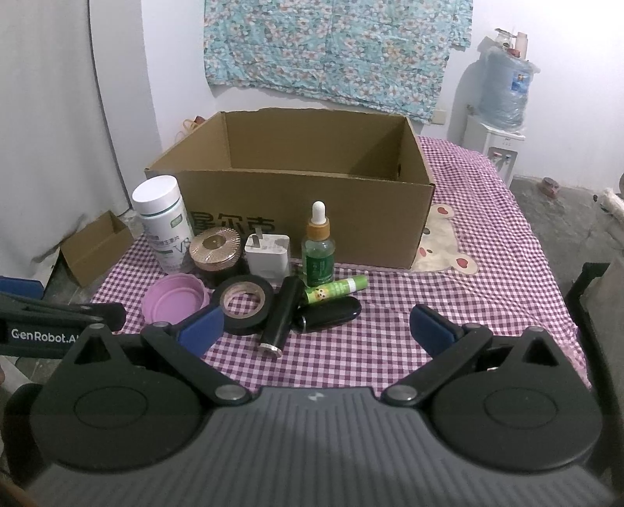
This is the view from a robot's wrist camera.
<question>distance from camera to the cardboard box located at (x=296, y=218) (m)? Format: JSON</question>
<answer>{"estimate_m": 0.313}</answer>
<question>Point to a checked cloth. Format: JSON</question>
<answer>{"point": [487, 250]}</answer>
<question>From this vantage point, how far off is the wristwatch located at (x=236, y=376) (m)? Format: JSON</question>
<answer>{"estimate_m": null}</answer>
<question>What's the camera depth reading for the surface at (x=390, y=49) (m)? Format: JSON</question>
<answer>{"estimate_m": 1.137}</answer>
